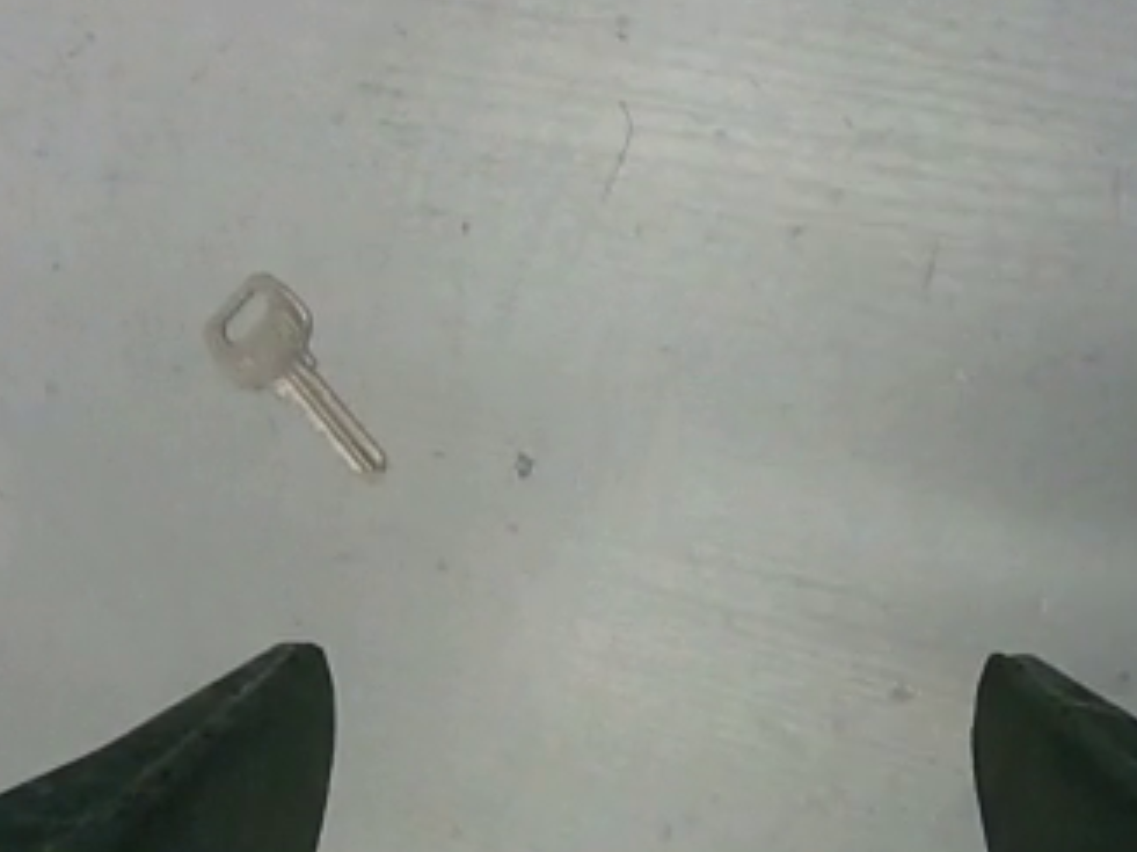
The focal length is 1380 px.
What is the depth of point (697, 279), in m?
0.283
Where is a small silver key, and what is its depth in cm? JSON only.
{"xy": [272, 349], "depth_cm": 31.2}
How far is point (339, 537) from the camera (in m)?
0.315
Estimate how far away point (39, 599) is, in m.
0.340
